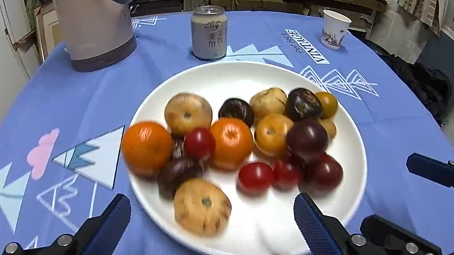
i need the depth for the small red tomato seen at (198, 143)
176 mm
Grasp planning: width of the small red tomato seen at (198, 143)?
27 mm
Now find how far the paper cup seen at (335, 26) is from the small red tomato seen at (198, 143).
447 mm
